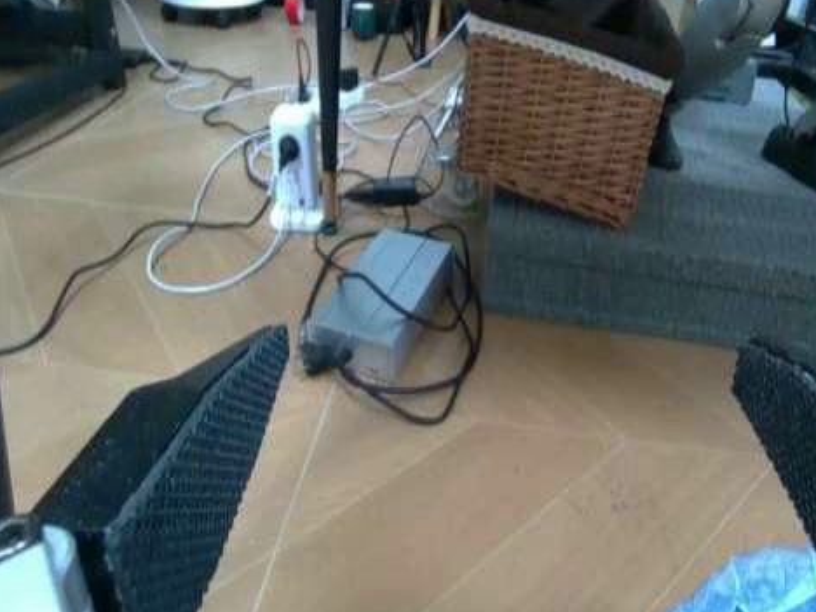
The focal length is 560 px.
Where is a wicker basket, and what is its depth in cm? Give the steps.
Pixel: (562, 119)
Edge pixels: (466, 96), (648, 152)
Apparent size = √((648 − 466)² + (152 − 96)²) = 190 px
Physical size ≈ 27.4 cm
Distance from the camera = focal length × physical size / apparent size = 560 × 27.4 / 190 = 80.8 cm
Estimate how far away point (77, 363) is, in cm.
75.3
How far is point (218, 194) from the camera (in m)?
1.13
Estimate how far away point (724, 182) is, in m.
1.04
